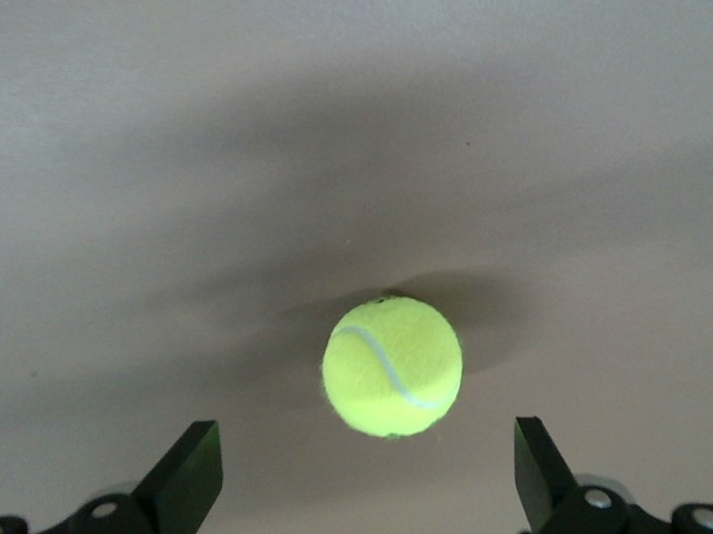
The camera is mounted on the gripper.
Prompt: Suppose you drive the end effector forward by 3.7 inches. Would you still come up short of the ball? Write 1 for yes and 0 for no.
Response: 0

